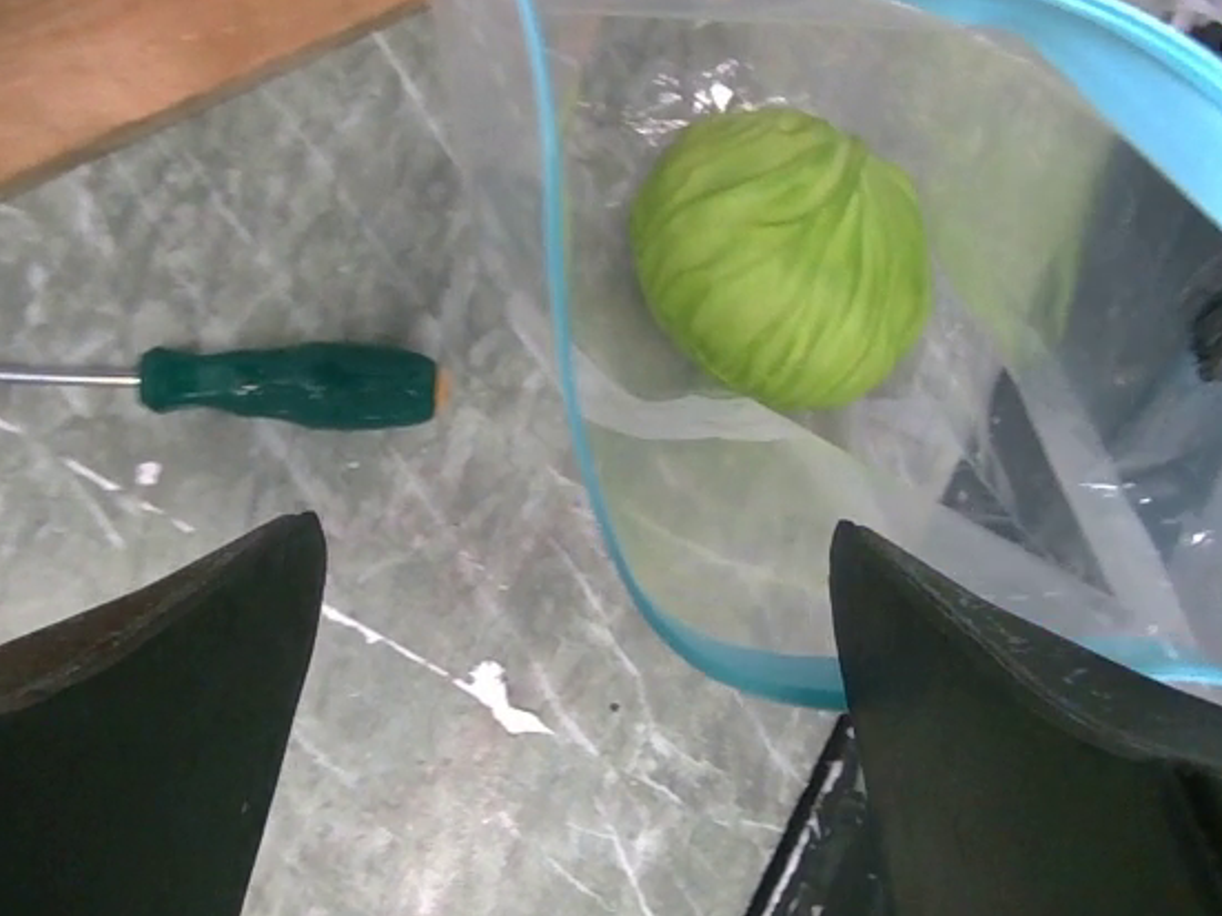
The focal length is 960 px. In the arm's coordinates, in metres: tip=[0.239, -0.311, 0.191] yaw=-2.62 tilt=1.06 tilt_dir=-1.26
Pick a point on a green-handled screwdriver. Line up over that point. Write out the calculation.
Green-handled screwdriver: pixel (287, 387)
Spot straight below the gripper: (405, 550)
Offset right in the image ~ -0.040 m
Offset up in the image ~ 0.048 m
Image right, in the arm's axes = (cos(yaw), sin(yaw)) = (cos(-2.62), sin(-2.62)) = (-0.867, -0.498)
Image up, in the arm's axes = (-sin(yaw), cos(yaw)) = (0.498, -0.867)
Move = offset right * image right + offset up * image up = -0.040 * (-0.867, -0.498) + 0.048 * (0.498, -0.867) = (0.059, -0.022) m
Target = tip + move = (0.239, -0.311) + (0.059, -0.022) = (0.298, -0.333) m
Distance to move = sqrt(0.059**2 + (-0.022)**2) = 0.063 m
Lined up before moving (within 0.02 m)? 0.063 >= 0.02, so no
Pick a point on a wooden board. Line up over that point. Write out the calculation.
Wooden board: pixel (123, 1)
Spot straight below the gripper: (405, 550)
Offset right in the image ~ -0.093 m
Offset up in the image ~ 0.161 m
Image right, in the arm's axes = (cos(yaw), sin(yaw)) = (cos(-2.62), sin(-2.62)) = (-0.867, -0.498)
Image up, in the arm's axes = (-sin(yaw), cos(yaw)) = (0.498, -0.867)
Move = offset right * image right + offset up * image up = -0.093 * (-0.867, -0.498) + 0.161 * (0.498, -0.867) = (0.161, -0.093) m
Target = tip + move = (0.239, -0.311) + (0.161, -0.093) = (0.400, -0.404) m
Distance to move = sqrt(0.161**2 + (-0.093)**2) = 0.186 m
Lined up before moving (within 0.02 m)? 0.186 >= 0.02, so no
